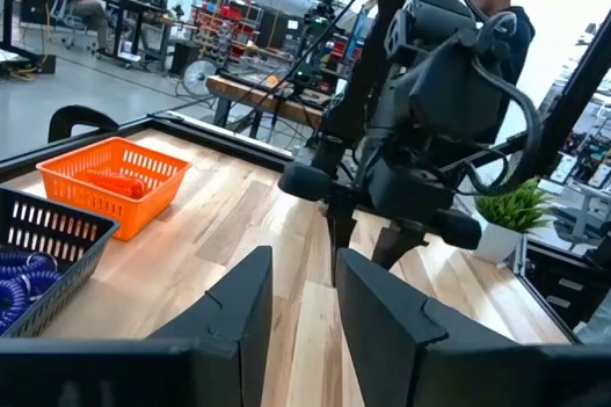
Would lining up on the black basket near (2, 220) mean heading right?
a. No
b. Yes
a
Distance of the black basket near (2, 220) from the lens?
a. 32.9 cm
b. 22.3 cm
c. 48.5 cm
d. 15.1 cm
a
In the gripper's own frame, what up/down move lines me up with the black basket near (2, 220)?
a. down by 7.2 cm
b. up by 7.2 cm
a
